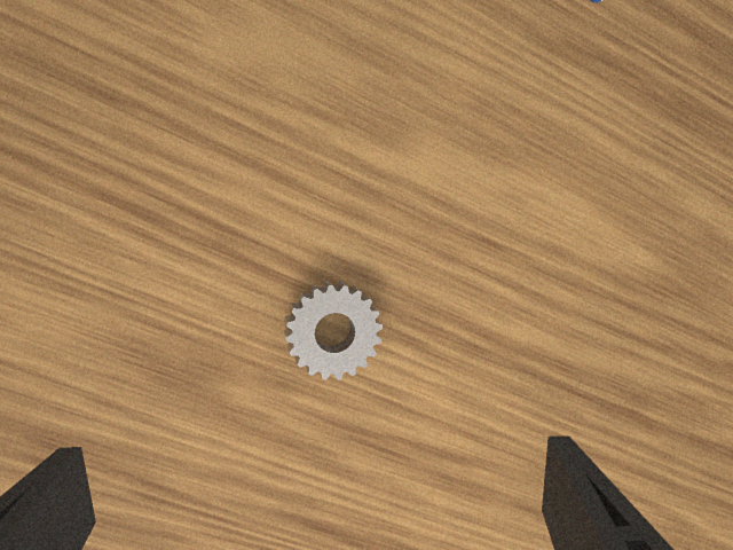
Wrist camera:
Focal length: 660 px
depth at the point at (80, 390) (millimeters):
176
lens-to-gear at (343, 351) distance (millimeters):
180
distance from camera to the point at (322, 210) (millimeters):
181
